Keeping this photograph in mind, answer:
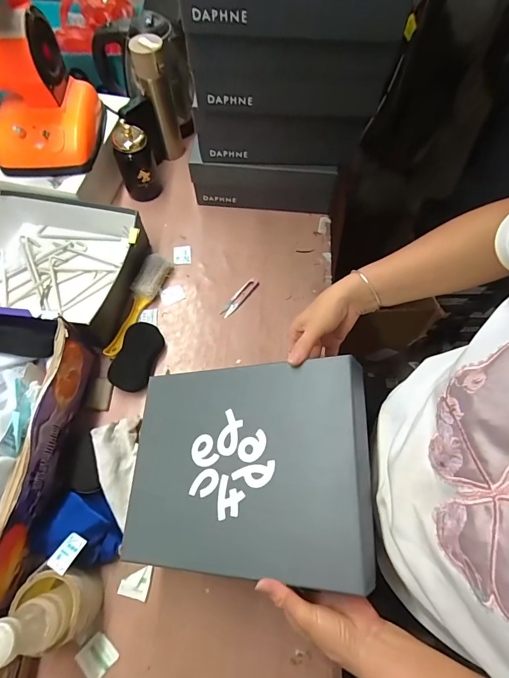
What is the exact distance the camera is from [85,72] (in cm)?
84.6

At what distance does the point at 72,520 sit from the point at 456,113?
113.2cm

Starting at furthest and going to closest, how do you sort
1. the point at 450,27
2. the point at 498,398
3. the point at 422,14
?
the point at 450,27, the point at 422,14, the point at 498,398

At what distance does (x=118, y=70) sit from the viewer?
2.778 ft

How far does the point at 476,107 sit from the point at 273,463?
37.61 inches

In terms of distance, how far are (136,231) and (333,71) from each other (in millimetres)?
409

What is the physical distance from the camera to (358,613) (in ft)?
1.23

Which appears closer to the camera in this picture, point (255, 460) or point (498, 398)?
point (498, 398)

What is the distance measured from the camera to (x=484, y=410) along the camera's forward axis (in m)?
0.26

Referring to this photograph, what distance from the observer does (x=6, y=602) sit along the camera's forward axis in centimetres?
49.1

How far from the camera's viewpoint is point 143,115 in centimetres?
78.1

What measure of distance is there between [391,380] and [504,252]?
1.08 meters

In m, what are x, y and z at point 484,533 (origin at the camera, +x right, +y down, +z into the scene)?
(0.157, 0.133, 0.255)

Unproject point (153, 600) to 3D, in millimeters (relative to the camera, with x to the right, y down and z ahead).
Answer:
(-146, 378, 540)

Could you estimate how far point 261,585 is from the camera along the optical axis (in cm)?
37.0

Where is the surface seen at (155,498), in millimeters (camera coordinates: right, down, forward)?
(-125, 204, 475)

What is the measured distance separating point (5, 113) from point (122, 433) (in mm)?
600

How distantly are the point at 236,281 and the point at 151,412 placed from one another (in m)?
0.34

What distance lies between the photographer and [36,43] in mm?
629

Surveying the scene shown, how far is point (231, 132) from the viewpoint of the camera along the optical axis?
2.227 feet

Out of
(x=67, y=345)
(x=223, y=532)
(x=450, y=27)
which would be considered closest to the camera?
(x=223, y=532)

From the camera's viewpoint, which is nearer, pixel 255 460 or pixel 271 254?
pixel 255 460

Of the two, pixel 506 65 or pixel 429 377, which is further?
pixel 506 65
